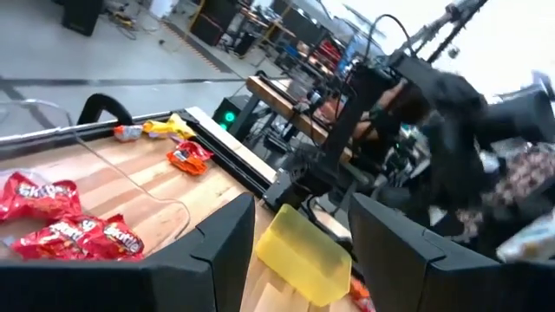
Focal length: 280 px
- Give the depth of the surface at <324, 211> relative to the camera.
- About 83.6 cm from the camera.
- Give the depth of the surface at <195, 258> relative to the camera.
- About 5.9 cm from the camera.
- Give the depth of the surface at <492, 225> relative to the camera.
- About 56.2 cm from the camera.
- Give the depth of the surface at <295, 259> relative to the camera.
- About 50.7 cm from the camera.
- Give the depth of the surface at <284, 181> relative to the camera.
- About 77.6 cm from the camera.
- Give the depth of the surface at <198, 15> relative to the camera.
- About 513.5 cm from the camera.
